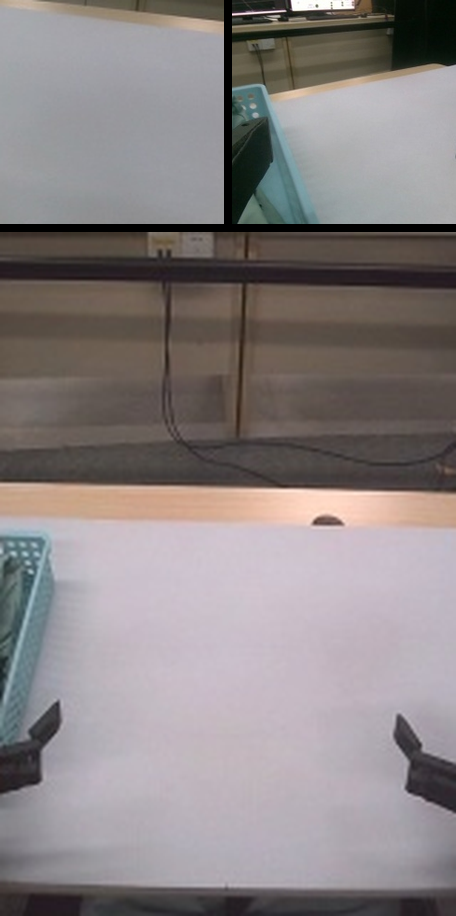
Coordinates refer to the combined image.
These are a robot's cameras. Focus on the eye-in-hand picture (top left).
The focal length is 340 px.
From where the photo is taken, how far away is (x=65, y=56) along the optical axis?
1.212ft

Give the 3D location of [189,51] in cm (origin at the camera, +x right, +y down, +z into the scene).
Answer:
(8.7, -7.0, 39.9)

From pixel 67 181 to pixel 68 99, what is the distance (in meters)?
0.10

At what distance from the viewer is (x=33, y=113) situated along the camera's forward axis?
0.927 ft

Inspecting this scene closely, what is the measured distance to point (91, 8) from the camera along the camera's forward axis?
55.6 centimetres

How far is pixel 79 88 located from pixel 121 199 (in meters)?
0.13

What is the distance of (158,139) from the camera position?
0.27 metres

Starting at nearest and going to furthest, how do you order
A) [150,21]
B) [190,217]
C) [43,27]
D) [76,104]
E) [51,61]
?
[190,217] < [76,104] < [51,61] < [43,27] < [150,21]

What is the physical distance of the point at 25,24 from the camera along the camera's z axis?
436mm

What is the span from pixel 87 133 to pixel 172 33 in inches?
8.99

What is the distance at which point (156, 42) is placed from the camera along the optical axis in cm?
41.4

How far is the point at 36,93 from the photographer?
30.6cm

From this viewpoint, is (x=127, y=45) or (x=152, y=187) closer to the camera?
(x=152, y=187)

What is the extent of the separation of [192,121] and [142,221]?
112mm

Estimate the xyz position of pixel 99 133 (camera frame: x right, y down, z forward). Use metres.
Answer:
(-0.011, 0.017, 0.270)

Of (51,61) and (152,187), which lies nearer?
(152,187)

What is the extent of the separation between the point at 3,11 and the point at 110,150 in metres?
0.32

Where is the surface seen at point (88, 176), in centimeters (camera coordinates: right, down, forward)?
(-1.7, 4.4, 23.3)

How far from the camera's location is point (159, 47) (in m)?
0.40

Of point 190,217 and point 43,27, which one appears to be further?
point 43,27

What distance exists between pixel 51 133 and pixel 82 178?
0.167 ft

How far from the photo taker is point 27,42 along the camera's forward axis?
0.39 meters

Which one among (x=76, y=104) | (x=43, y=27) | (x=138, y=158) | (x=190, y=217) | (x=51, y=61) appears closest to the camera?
(x=190, y=217)
